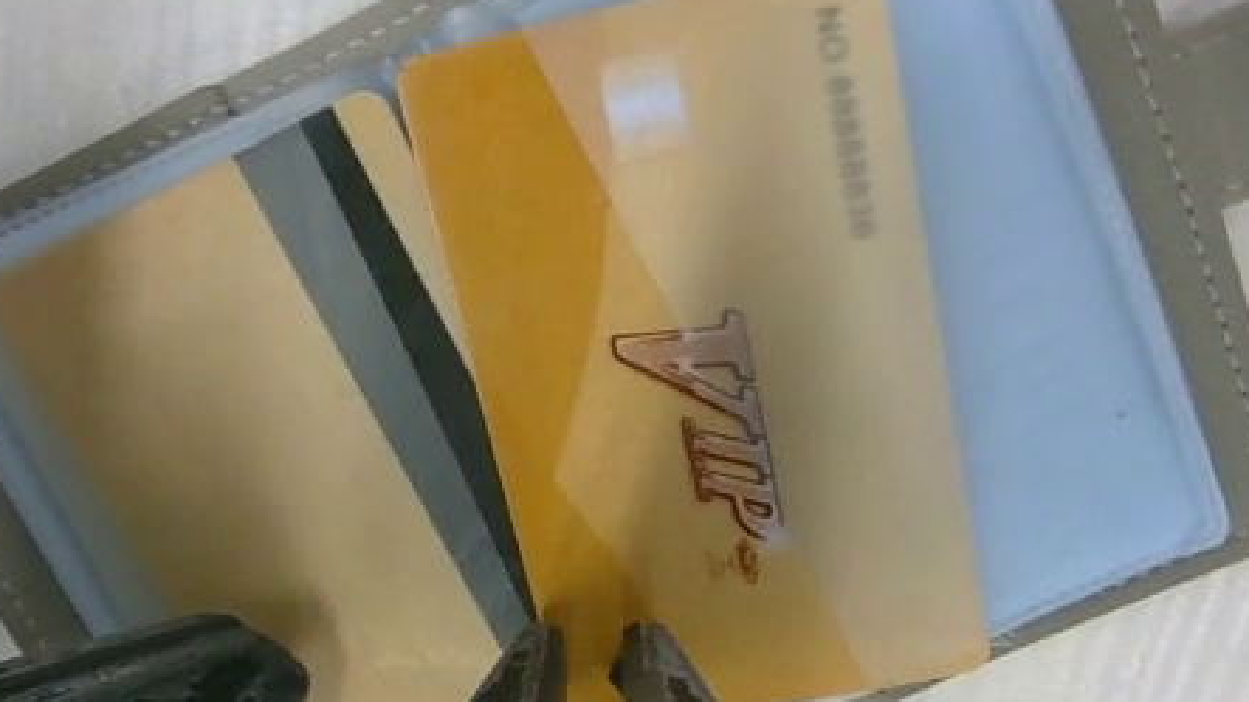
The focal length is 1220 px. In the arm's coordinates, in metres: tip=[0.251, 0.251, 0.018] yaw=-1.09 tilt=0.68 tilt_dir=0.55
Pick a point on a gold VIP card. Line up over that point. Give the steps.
Gold VIP card: at (658, 139)
Spot straight below the gripper: (594, 636)
Error right in the image ≈ 0.007 m
Error up in the image ≈ 0.059 m
Image right, in the arm's axes = (cos(yaw), sin(yaw)) = (cos(-1.09), sin(-1.09)) = (0.462, -0.887)
Image up, in the arm's axes = (-sin(yaw), cos(yaw)) = (0.887, 0.462)
Move = error right · image right + error up · image up = 0.007 · (0.462, -0.887) + 0.059 · (0.887, 0.462) = (0.056, 0.021) m
New position = tip + move = (0.251, 0.251) + (0.056, 0.021) = (0.307, 0.272) m
Distance to move = √(0.056² + 0.021²) = 0.060 m
Lined up before moving (within 0.02 m)? 0.060 ≥ 0.02, so no
